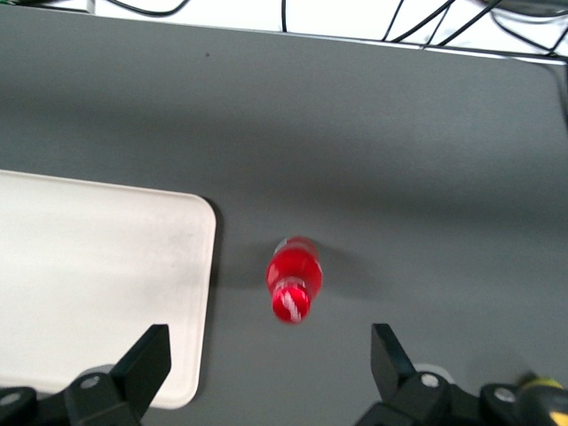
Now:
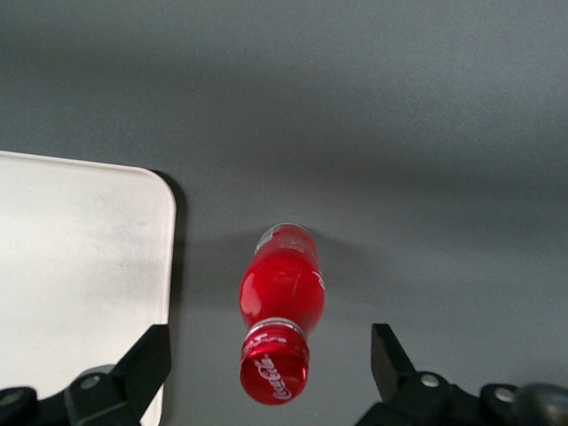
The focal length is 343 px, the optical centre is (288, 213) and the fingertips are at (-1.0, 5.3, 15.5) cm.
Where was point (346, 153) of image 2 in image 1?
[340, 185]
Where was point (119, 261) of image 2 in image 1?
[171, 263]
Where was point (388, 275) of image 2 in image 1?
[373, 276]
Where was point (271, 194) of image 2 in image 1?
[285, 214]
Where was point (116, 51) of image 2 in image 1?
[177, 113]
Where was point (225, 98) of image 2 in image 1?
[253, 146]
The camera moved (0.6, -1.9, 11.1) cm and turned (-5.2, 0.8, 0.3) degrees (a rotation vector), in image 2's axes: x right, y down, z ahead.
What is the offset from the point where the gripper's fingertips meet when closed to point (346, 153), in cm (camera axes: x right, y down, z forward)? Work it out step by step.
Match in image 1: (340, 185)
Lens distortion: small, but the point shifts too little to triangulate reliably
Estimated depth ≈ 29.8 cm
Right of the camera = (x - centre x) * depth / focal length = (346 - 288) * 29.8 / 343 = 5.0 cm
Down from the camera = (y - centre y) * depth / focal length = (153 - 213) * 29.8 / 343 = -5.2 cm
From the fingertips = (right, down, depth) - fingertips = (5.0, -5.2, 29.8) - (-1.0, 5.3, 15.5) = (6.0, -10.5, 14.3) cm
Between the fingers? no
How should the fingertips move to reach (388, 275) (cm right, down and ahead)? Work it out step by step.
Match in image 1: (373, 276)
Lens distortion: small
Without the rotation = (373, 276) rotated by (5.2, -0.8, -0.3) degrees = (367, 244)
Shift in y = 244 - 275 = -31 px
Pixels from centre = 244 - 213 = 31 px
Depth = (focal length * move down - pixels from centre * move ahead) / shift = (343 * (-1.9) - 31 * 11.1) / (-31) = (-651.7 - 344.1) / (-31) = -995.8 / (-31) = 32.1 cm
Right of the camera = (x - centre x) * depth / focal length = (388 - 288) * 32.1 / 343 = 9.4 cm
Down from the camera = (y - centre y) * depth / focal length = (275 - 213) * 32.1 / 343 = 5.8 cm
From the fingertips = (right, down, depth) - fingertips = (9.4, 5.8, 32.1) - (-1.0, 5.3, 15.5) = (10.4, 0.5, 16.6) cm
Between the fingers? no
